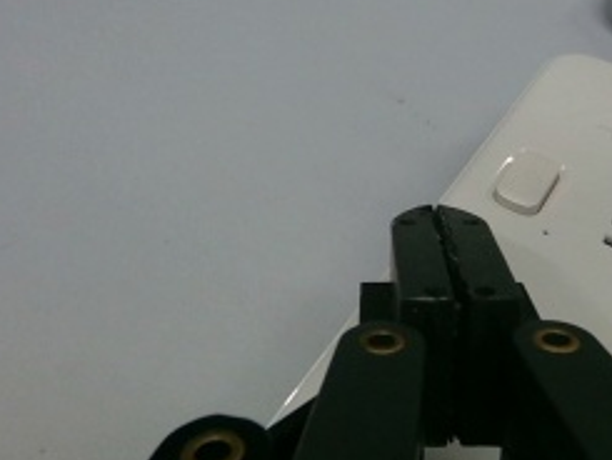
Find the distance between the spot at (558, 168) and the camera.
12.5 centimetres
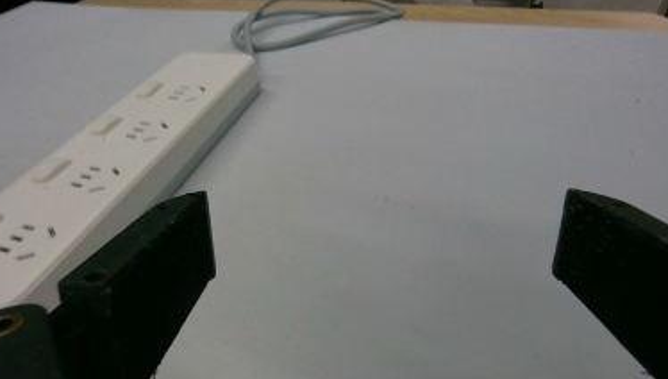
Find the distance between the spot at (577, 340) and the camera.
14.3 centimetres
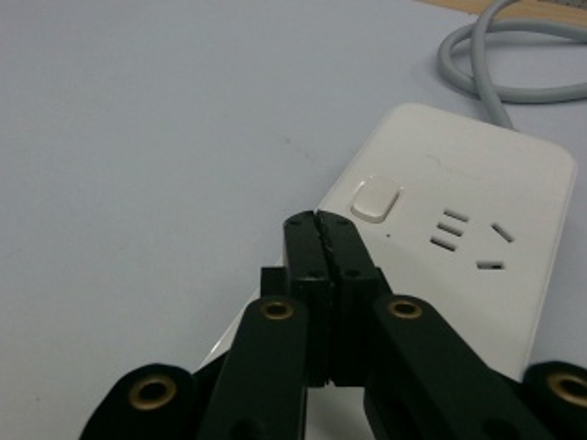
Find the distance between the spot at (50, 226) and the camera.
16.9 centimetres
